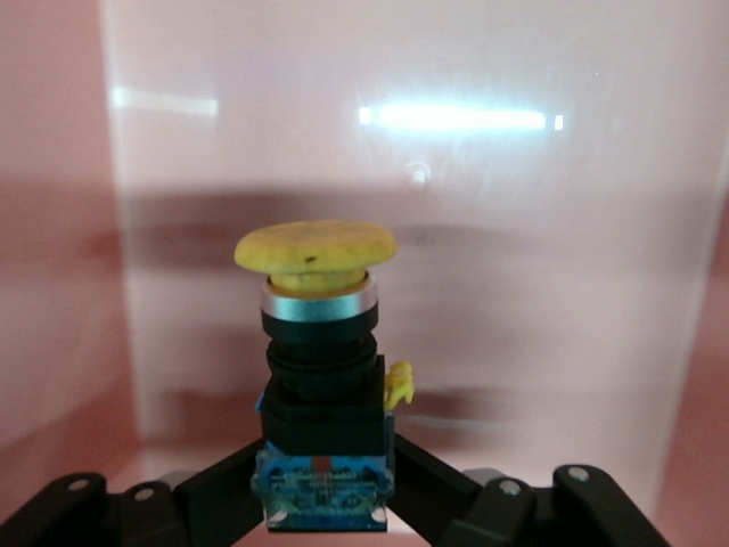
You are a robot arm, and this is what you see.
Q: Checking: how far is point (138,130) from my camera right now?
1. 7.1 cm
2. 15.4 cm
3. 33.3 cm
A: 2
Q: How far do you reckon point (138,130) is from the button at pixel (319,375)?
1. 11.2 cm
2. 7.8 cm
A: 1
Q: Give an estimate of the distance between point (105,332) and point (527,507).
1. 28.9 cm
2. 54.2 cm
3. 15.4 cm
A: 3
